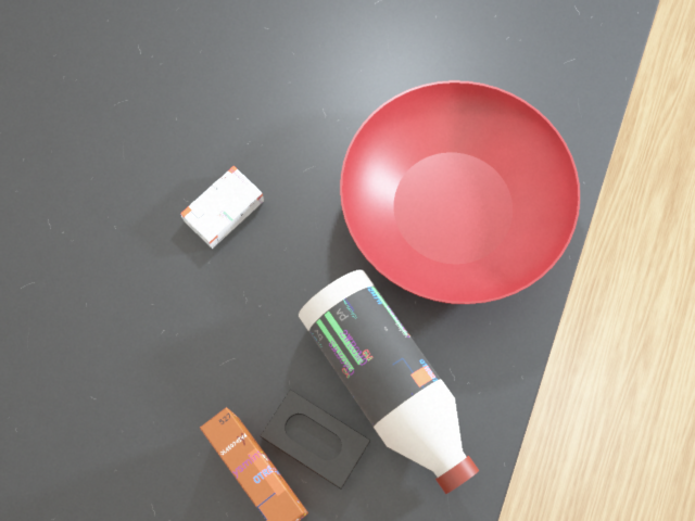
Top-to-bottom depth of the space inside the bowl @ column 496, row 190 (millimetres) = 44
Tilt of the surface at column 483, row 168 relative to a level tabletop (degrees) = 1
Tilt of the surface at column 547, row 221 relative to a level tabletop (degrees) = 41
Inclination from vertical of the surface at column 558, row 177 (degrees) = 39
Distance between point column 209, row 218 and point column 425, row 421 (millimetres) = 242
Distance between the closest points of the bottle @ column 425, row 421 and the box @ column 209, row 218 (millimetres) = 99
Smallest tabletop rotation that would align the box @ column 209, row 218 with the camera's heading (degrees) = 45
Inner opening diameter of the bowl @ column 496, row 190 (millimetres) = 186
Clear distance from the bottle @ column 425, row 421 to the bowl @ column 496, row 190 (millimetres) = 9
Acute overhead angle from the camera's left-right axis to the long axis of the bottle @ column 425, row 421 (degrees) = 56
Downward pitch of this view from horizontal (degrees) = 73
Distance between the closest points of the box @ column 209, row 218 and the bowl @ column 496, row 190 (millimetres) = 71
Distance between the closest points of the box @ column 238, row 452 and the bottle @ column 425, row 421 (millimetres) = 76
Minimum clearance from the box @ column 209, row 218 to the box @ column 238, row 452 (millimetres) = 143
